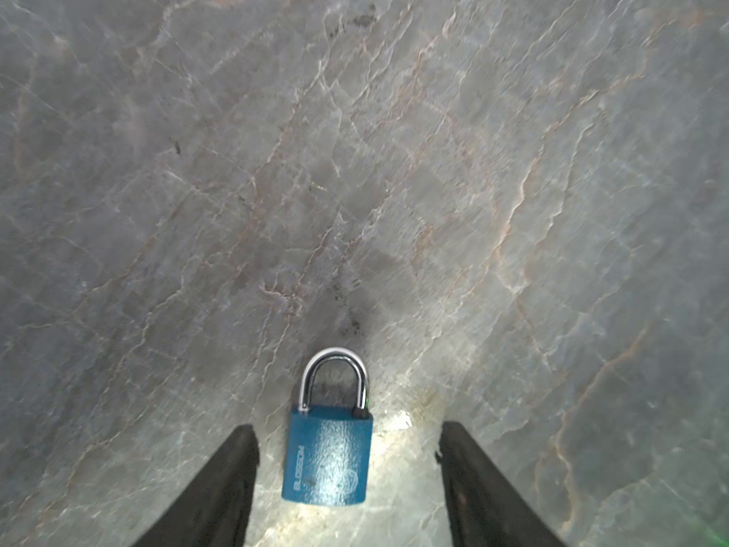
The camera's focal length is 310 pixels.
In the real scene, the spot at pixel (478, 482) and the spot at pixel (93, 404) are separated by 6.2 inches, point to point.
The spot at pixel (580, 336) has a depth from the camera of 6.7 inches.
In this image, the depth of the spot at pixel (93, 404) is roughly 5.1 inches.
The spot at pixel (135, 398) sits 5.2 inches from the camera.
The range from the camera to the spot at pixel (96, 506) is 5.1 inches.
